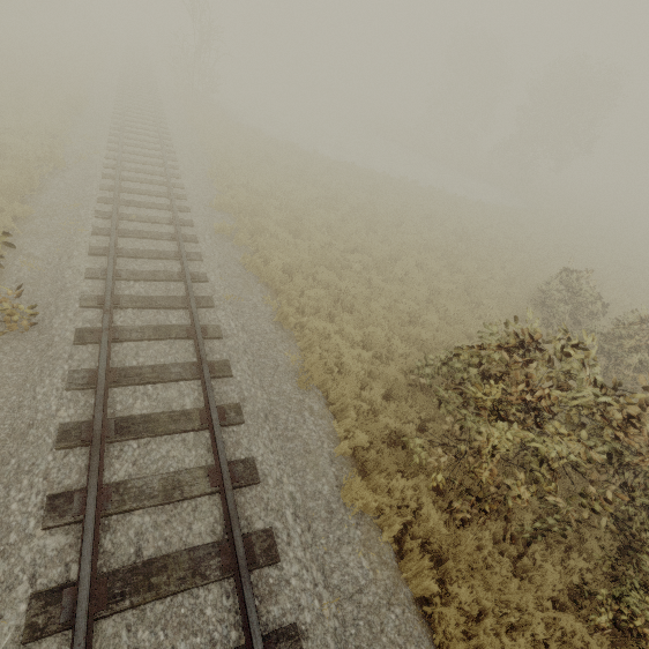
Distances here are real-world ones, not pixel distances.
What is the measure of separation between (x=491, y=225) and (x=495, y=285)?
824cm

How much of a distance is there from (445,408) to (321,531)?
340cm

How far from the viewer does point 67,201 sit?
10.4 m

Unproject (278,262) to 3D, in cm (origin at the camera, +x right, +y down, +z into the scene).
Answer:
(-131, -178, 1063)

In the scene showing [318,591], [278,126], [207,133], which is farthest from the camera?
[278,126]

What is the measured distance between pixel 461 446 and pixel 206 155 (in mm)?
17335

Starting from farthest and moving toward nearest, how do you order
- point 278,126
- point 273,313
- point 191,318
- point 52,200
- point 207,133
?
point 278,126 → point 207,133 → point 52,200 → point 273,313 → point 191,318

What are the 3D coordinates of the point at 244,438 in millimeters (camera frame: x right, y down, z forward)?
(-1245, 1763, 5751)

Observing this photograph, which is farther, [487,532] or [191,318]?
[191,318]

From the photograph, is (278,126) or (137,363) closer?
(137,363)

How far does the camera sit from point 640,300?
17.6m

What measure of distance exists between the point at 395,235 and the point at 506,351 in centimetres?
1167

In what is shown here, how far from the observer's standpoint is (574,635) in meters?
5.06

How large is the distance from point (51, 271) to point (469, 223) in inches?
791

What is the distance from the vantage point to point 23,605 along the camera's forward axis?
363 cm

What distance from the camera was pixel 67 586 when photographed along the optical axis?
3790 millimetres

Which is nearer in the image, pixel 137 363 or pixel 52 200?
pixel 137 363

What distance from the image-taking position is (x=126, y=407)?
5.63 metres

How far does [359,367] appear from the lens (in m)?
8.33

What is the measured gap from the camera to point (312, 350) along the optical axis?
847 centimetres

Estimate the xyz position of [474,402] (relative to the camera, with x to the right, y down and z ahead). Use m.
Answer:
(2.41, 1.25, 5.97)
